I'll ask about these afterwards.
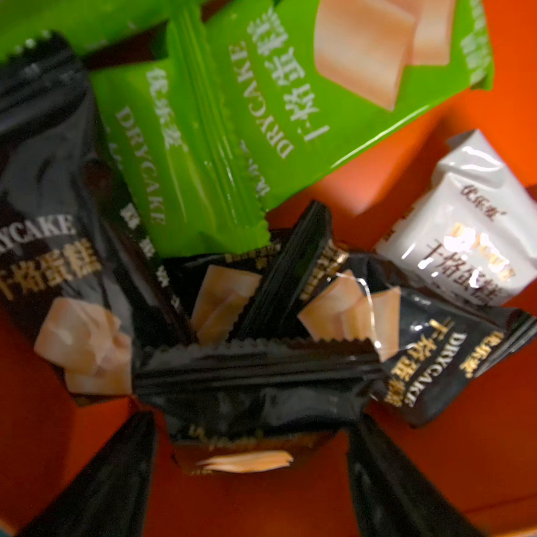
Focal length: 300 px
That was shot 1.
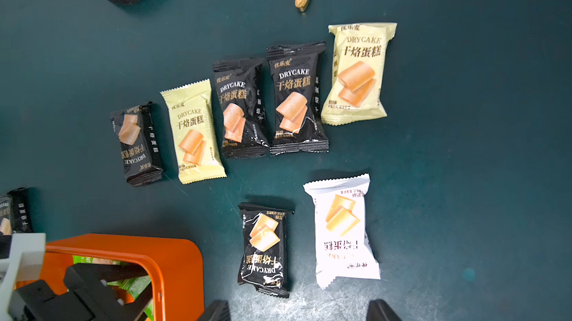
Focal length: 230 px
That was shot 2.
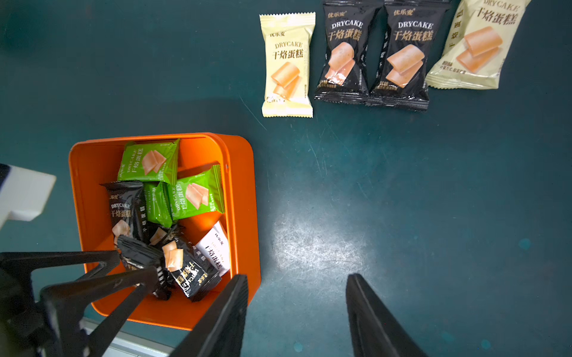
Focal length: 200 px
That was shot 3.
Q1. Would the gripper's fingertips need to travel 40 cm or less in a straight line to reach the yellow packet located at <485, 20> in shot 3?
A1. Yes

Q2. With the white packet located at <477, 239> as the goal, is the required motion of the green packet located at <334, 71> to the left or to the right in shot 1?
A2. right

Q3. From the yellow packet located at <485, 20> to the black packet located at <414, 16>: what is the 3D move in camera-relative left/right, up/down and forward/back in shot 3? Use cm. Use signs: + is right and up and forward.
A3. [-5.2, +1.0, +1.0]

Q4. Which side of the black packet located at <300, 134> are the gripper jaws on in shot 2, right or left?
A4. left

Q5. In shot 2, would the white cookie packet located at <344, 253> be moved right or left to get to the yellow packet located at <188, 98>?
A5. left

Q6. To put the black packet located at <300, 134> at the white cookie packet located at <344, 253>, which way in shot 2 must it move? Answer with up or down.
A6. down

